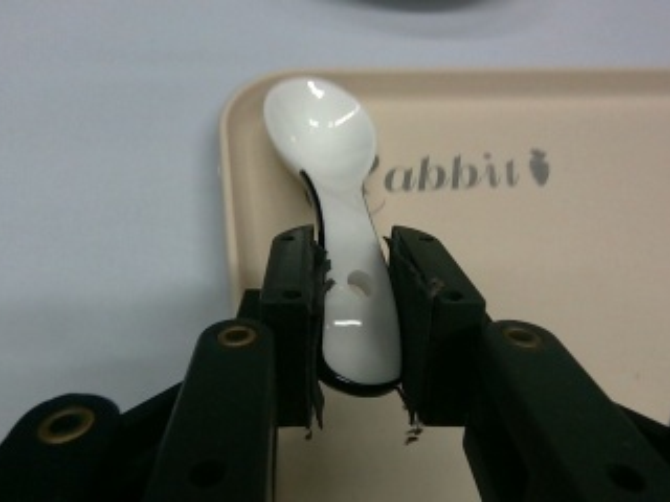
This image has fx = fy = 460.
Which object lies further away from the lens, the spot at (310, 454) or the spot at (396, 369)? Format: JSON
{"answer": "spot at (310, 454)"}
Can you tell how far the spot at (82, 425) is from the camera, in centimeters? Format: JSON
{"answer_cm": 5.7}
Less than 20 centimeters between the lens and the spot at (361, 471)? Format: JSON
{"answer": true}
Depth reading at the spot at (557, 145), in centimeters? Format: JSON
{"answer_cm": 19.7}
Estimate the distance from the camera to the spot at (375, 109). [centimeters] Format: JSON
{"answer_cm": 19.1}
